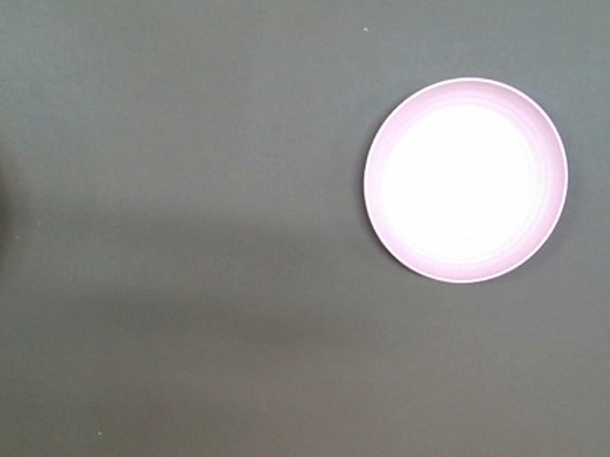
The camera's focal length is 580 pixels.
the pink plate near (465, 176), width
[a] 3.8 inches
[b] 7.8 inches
b

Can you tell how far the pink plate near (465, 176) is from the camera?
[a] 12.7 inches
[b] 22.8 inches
b

